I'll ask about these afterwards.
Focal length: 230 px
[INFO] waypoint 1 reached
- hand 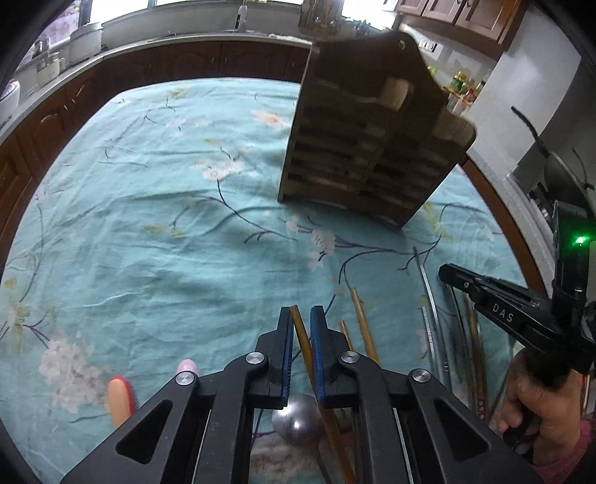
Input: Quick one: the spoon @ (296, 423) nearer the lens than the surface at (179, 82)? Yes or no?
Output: yes
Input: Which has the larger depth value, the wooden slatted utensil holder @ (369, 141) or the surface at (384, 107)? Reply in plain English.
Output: The wooden slatted utensil holder @ (369, 141) is further.
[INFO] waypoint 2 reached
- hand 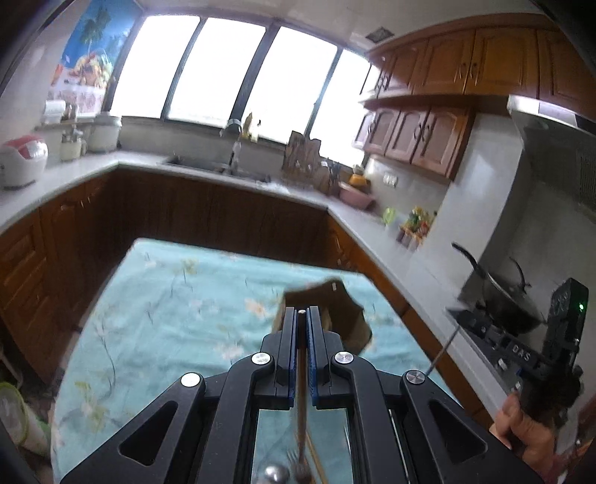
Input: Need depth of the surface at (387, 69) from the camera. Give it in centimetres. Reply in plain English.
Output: Somewhere near 121.6cm.
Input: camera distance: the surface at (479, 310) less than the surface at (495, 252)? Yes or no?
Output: yes
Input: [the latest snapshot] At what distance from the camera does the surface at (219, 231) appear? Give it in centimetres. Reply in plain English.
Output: 149.1cm from the camera.
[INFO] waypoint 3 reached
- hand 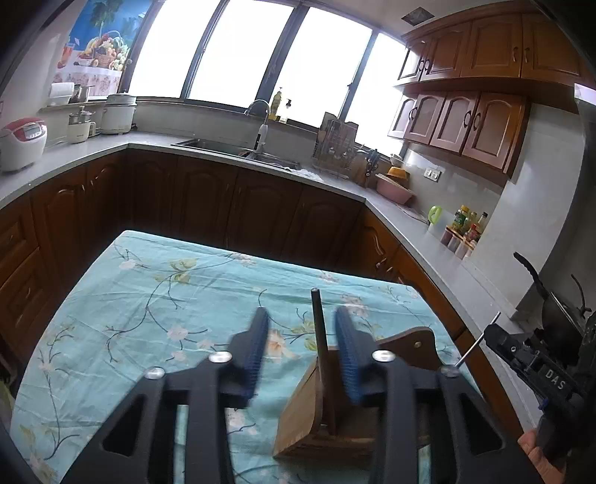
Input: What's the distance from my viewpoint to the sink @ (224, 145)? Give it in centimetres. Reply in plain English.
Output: Roughly 150.6cm.
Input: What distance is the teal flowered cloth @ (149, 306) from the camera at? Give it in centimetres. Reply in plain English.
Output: The teal flowered cloth @ (149, 306) sits about 28.6cm away.
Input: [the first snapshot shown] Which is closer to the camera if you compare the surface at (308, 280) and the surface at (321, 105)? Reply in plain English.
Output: the surface at (321, 105)
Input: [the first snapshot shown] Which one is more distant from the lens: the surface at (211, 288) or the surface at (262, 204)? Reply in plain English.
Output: My answer is the surface at (262, 204).
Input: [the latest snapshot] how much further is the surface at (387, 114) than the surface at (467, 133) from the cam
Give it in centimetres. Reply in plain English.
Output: About 78.4cm.
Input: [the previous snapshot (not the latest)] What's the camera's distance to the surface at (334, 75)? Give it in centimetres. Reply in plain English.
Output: The surface at (334, 75) sits about 161.7cm away.
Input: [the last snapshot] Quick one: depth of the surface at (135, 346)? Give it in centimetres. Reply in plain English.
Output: About 22.4cm.
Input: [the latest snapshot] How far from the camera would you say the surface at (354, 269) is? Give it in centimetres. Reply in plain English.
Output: It's roughly 130.2cm from the lens.
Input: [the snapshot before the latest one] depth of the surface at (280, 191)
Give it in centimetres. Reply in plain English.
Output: About 149.8cm from the camera.
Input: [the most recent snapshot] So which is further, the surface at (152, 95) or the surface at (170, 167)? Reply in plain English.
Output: The surface at (152, 95) is further.
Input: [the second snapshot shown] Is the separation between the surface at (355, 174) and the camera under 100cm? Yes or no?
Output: no
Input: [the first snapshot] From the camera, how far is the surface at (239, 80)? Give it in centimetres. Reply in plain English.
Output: Approximately 37.9cm.
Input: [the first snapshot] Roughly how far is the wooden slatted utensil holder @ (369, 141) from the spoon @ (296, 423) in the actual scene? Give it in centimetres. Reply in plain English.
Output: About 21.4cm, straight-line.
